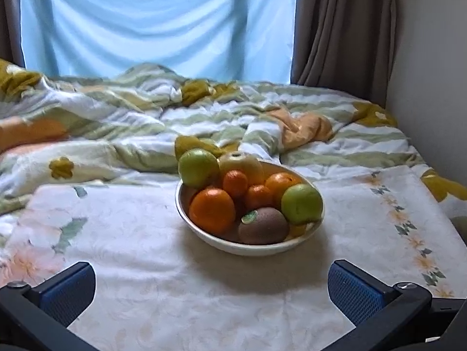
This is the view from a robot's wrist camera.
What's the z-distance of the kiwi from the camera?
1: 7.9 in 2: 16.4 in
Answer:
2: 16.4 in
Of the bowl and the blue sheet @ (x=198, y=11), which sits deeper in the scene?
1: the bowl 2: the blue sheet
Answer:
2: the blue sheet
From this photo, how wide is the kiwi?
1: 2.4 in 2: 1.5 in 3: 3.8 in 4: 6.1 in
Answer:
1: 2.4 in
